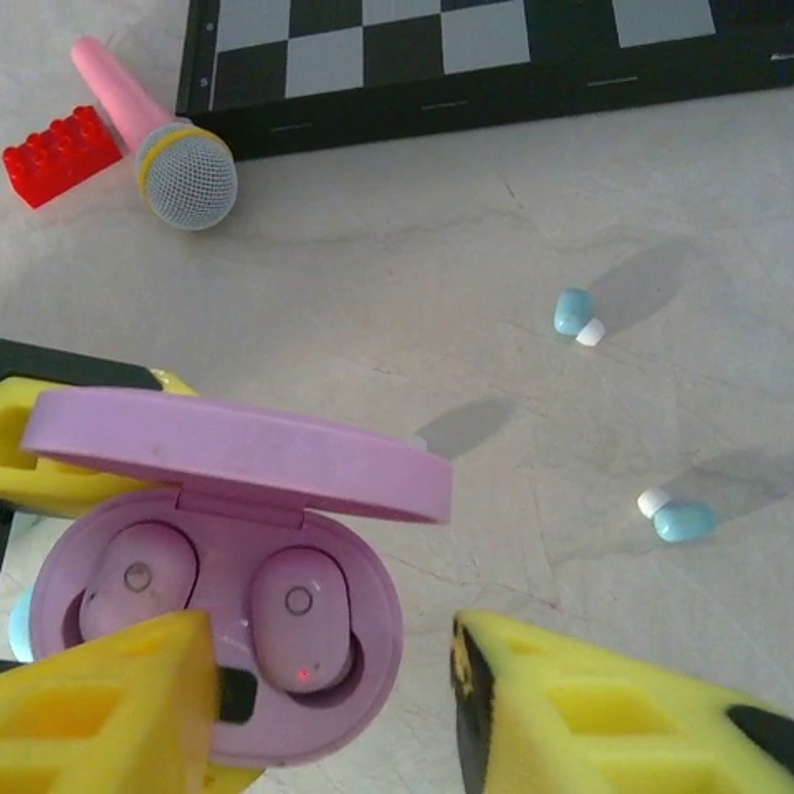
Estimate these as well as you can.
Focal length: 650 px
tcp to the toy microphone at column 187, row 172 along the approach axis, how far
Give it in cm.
about 27.1 centimeters

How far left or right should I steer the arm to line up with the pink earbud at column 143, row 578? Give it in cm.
left: 2.8 centimeters

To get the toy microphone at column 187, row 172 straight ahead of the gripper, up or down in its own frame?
up

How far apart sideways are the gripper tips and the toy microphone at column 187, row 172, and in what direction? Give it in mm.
left: 69 millimeters

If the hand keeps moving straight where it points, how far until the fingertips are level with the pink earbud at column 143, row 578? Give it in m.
about 0.008 meters

